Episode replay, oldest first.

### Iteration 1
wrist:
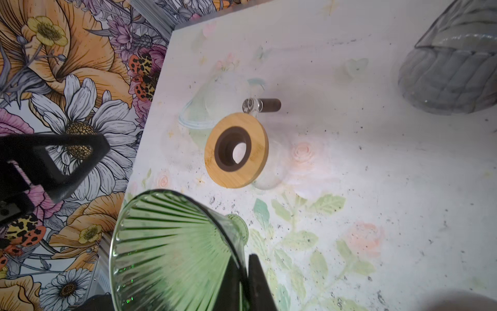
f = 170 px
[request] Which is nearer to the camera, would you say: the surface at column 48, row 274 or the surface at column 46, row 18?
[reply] The surface at column 46, row 18 is closer.
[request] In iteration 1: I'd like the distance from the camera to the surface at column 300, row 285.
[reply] That's 27.8cm.
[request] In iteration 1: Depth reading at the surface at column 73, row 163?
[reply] The camera is 51.0cm from the surface at column 73, row 163.

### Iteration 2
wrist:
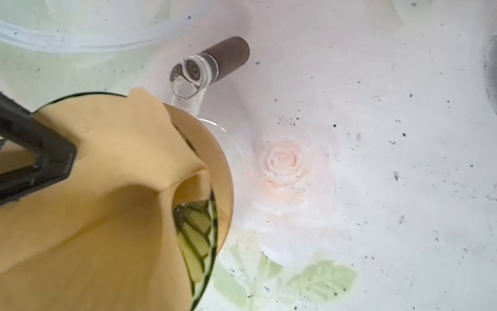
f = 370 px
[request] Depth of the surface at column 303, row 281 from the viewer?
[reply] Estimated at 31.1cm.
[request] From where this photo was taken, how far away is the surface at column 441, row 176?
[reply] The depth is 29.9cm.
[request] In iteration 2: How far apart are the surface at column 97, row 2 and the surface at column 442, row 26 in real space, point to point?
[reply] I'd say 29.4cm.
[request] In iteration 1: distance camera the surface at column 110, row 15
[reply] About 51.7cm from the camera.
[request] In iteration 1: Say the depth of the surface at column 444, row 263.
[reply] 20.6cm, roughly.
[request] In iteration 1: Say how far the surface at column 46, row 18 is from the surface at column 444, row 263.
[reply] Somewhere around 87.0cm.
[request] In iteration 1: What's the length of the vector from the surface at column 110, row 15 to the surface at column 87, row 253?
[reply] Roughly 70.5cm in a straight line.
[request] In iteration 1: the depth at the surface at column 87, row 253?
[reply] About 58.2cm from the camera.
